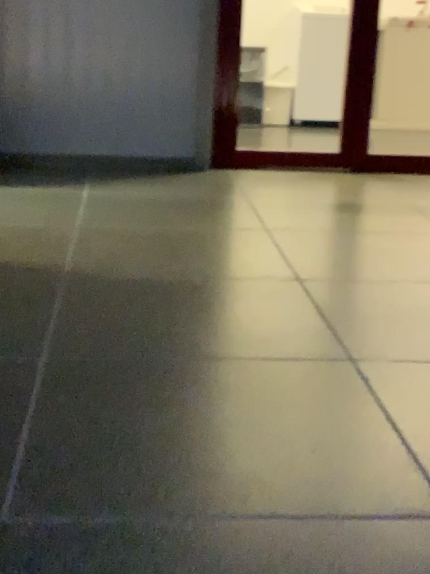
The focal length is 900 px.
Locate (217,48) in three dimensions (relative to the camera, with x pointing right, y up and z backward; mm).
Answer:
(12, 1202, -4485)

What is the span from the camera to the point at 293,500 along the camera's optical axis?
1531 millimetres

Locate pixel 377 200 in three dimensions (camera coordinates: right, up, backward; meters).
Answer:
(0.74, 0.39, -4.10)

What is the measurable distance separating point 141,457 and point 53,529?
10.9 inches

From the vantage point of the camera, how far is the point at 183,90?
4.58 metres

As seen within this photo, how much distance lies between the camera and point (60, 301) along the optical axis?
247 cm

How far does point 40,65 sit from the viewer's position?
14.7 feet

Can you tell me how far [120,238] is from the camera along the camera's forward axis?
321 centimetres

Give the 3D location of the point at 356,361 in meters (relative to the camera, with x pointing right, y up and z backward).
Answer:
(0.33, -0.17, -2.15)

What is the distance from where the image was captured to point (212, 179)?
176 inches

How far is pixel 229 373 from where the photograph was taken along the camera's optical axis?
2.05 meters

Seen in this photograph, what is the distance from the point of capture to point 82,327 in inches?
89.8

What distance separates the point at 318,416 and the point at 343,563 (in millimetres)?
517

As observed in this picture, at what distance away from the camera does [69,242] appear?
3.11 metres
